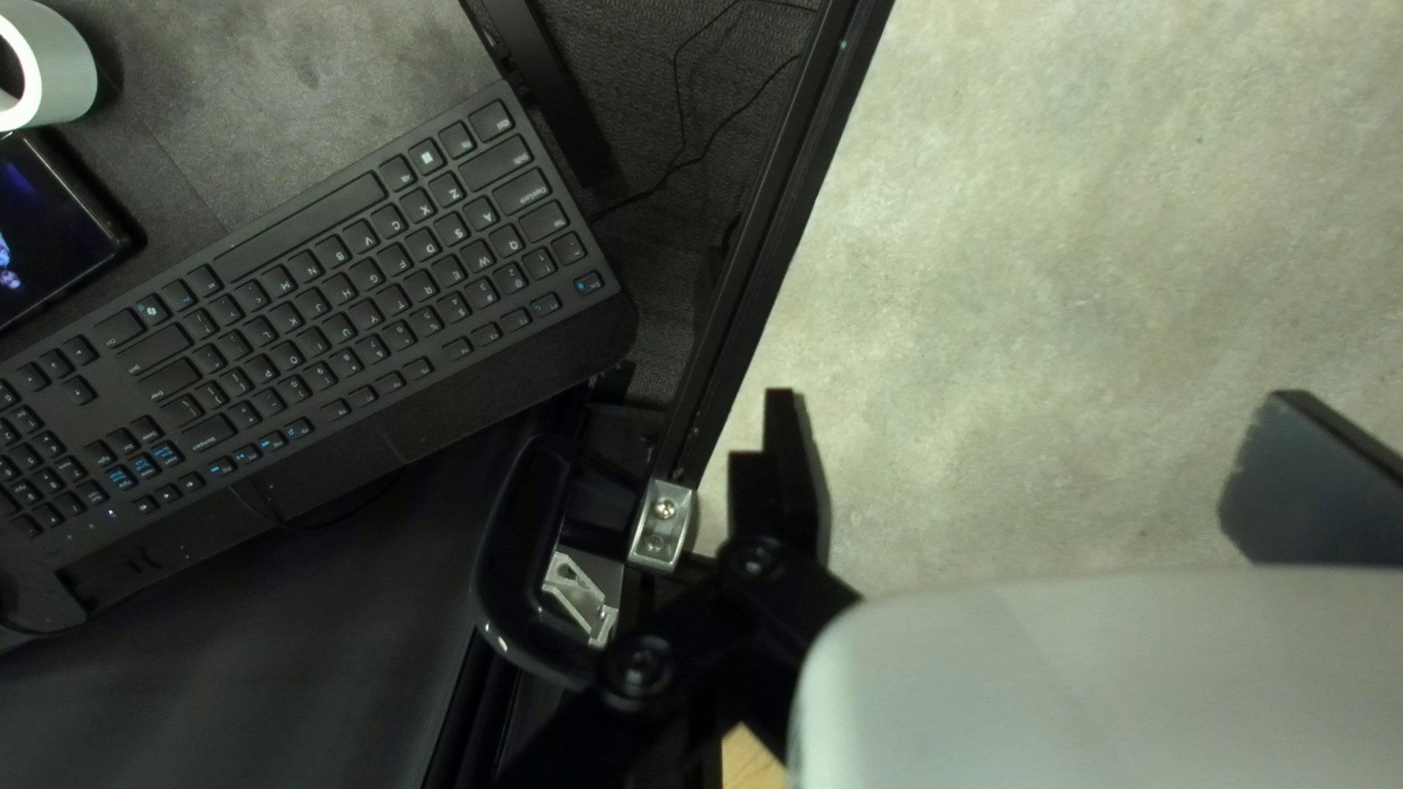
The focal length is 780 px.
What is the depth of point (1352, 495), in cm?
12.6
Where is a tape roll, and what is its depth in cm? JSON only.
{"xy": [46, 42], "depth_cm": 38.4}
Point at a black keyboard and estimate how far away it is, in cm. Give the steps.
Position in the image: (431, 256)
Endpoints: (221, 241), (330, 434)
Size in pixels = √((330 − 221)² + (434 − 241)²) = 222 px
Real size ≈ 12.5 cm
Depth = focal length × real size / size in pixels = 780 × 12.5 / 222 = 43.9 cm
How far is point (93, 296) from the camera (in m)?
0.461
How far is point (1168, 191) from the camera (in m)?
0.272
